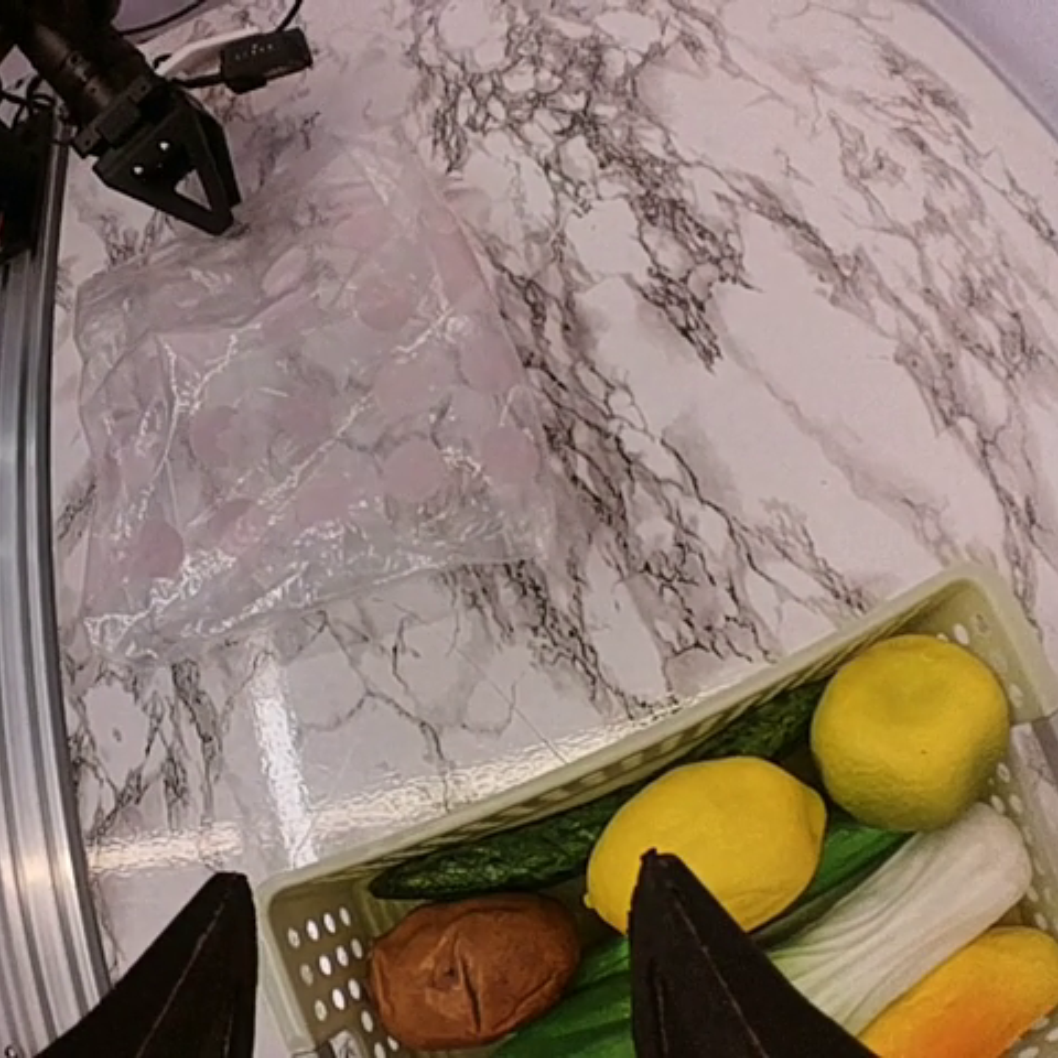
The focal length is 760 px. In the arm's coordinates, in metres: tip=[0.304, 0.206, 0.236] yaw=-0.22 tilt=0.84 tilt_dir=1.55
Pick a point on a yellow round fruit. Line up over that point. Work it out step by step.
Yellow round fruit: at (737, 816)
Going straight down, the gripper lands at: (547, 834)
Error right in the image ≈ 0.066 m
Error up in the image ≈ 0.003 m
Image right, in the arm's axes = (cos(yaw), sin(yaw)) = (cos(-0.22), sin(-0.22)) = (0.976, -0.218)
Image up, in the arm's axes = (-sin(yaw), cos(yaw)) = (0.218, 0.976)
Move = error right × image right + error up × image up = 0.066 × (0.976, -0.218) + 0.003 × (0.218, 0.976) = (0.065, -0.011) m
Target = tip + move = (0.304, 0.206) + (0.065, -0.011) = (0.369, 0.195) m
Distance to move = √(0.065² + (-0.011)²) = 0.066 m
Lined up to begin with (within 0.02 m)? 0.066 ≥ 0.02, so no
